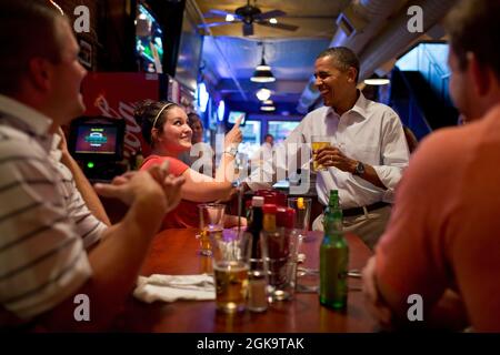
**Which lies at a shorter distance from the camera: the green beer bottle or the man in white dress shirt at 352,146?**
green beer bottle

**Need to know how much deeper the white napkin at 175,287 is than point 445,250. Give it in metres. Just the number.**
0.34

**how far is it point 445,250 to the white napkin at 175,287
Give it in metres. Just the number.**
0.62

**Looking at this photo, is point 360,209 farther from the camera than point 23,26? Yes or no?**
Yes

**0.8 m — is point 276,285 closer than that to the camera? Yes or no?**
No

